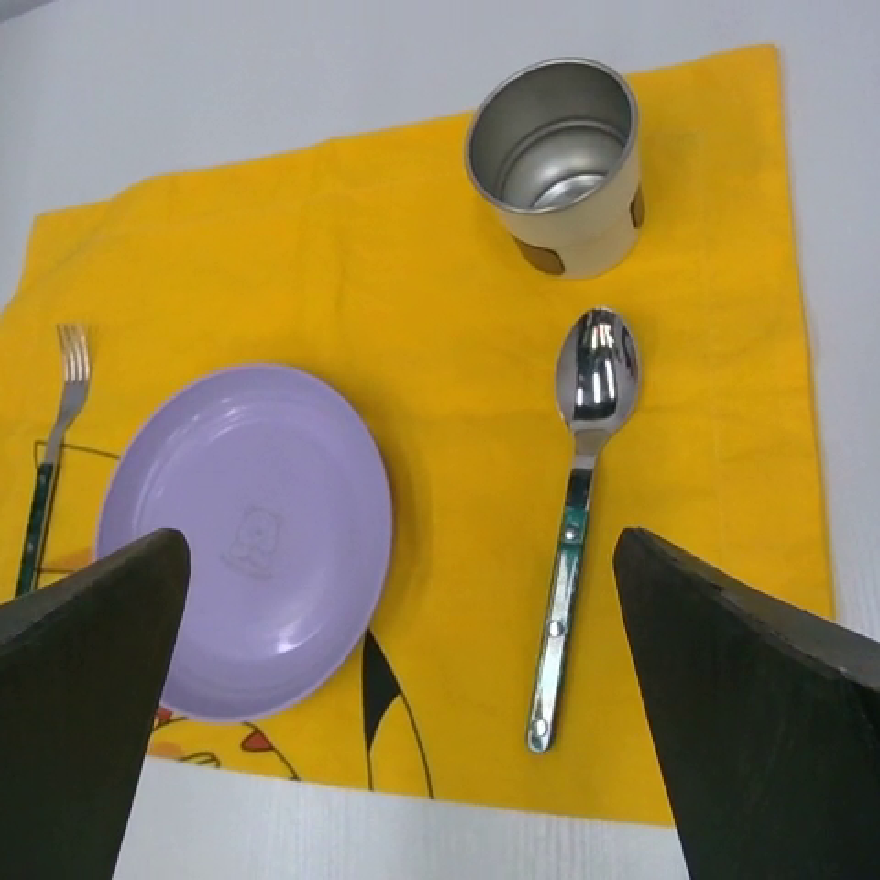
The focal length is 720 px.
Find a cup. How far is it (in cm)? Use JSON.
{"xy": [554, 165], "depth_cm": 37.5}
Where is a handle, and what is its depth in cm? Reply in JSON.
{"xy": [571, 541], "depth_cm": 34.2}
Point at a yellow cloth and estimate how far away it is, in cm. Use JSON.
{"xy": [351, 261], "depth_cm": 44.2}
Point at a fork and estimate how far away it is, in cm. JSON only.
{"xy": [74, 338], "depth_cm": 52.2}
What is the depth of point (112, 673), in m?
0.113
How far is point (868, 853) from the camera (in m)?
0.070
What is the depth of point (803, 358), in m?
0.328
